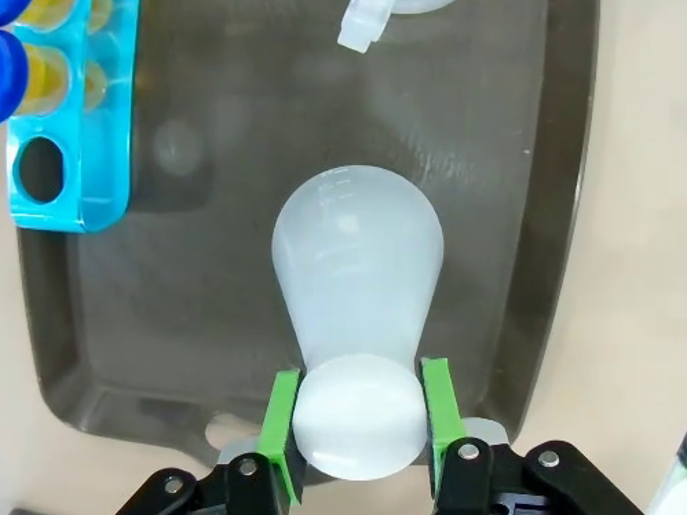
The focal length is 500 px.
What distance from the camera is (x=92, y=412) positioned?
0.891 ft

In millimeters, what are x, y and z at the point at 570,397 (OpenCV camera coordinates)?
(155, 94, 307)

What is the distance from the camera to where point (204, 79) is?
0.233 m

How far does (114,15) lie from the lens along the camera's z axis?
199mm

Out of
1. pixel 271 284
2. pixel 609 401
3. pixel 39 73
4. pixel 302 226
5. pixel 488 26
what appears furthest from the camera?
pixel 609 401

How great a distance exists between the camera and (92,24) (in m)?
0.178

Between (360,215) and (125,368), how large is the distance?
0.181 meters

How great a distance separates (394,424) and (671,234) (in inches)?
10.15

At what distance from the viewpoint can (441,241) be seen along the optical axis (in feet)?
0.774

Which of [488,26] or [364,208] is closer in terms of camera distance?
[364,208]

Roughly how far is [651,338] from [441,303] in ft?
0.536

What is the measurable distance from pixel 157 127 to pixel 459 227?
6.58 inches

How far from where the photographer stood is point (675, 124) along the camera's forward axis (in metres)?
0.255

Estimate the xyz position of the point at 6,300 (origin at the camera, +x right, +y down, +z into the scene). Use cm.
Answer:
(-21.4, 2.8, 26.7)

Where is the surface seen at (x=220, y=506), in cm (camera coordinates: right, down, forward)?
(-2.5, 5.3, 9.5)

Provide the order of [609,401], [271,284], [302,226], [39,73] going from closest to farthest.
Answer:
[39,73] → [302,226] → [271,284] → [609,401]

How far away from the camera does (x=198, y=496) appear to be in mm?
96

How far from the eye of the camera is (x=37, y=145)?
0.186m

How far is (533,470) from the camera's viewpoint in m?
0.093

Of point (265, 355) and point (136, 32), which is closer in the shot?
point (136, 32)

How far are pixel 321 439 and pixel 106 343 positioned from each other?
205mm

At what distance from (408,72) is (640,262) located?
0.620 feet

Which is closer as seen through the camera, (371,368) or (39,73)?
(371,368)
